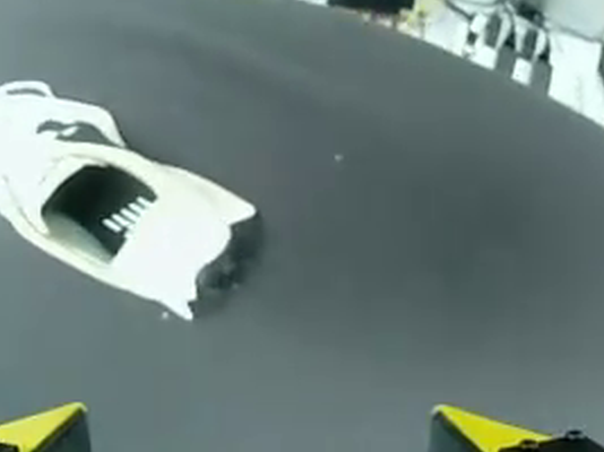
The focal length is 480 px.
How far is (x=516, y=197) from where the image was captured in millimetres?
306

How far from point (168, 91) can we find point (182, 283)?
182 millimetres

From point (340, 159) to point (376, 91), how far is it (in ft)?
0.187

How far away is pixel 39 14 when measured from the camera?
0.407 m

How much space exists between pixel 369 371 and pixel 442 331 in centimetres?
5.6

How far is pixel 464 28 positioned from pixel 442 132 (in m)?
0.778

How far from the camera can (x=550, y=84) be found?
0.873 meters

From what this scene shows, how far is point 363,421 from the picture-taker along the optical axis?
0.309 m

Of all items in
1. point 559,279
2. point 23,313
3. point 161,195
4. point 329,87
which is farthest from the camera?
point 23,313

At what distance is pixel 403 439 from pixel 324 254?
0.142m

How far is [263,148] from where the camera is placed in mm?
343

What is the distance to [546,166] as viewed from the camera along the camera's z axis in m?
0.304

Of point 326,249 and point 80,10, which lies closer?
point 326,249

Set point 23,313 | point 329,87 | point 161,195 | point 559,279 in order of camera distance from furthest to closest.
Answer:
point 23,313 > point 329,87 > point 559,279 > point 161,195

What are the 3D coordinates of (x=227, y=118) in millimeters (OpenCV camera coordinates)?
(-55, -81, 351)

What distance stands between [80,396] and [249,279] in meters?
0.183

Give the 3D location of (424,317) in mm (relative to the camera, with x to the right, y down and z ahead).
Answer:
(82, 61, 310)

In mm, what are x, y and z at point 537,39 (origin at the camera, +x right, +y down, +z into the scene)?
(513, -399, 886)

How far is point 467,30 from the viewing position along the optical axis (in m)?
0.947

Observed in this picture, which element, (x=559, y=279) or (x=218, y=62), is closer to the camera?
(x=559, y=279)

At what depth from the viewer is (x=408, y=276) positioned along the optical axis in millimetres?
315

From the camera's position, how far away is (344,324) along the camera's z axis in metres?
0.319
